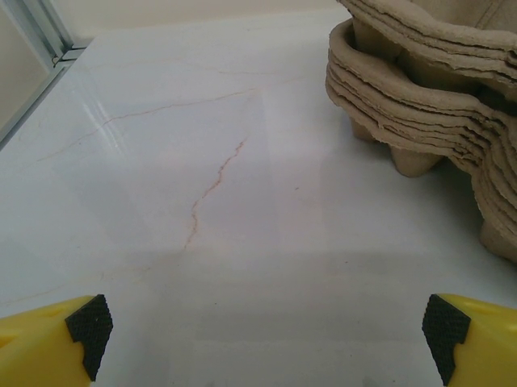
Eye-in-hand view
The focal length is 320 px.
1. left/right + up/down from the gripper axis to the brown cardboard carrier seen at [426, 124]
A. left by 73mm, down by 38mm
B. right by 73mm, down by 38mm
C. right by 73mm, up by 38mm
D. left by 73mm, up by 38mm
C. right by 73mm, up by 38mm
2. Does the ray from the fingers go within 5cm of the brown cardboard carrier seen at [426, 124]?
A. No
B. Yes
A. No
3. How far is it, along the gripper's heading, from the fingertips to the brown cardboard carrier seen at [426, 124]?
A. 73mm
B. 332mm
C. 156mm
A. 73mm
